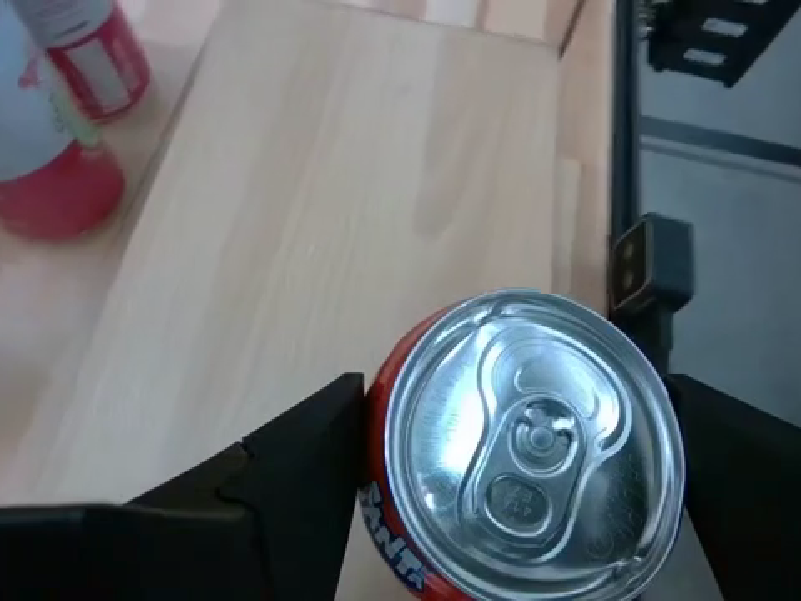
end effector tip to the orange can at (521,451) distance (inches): 0.6
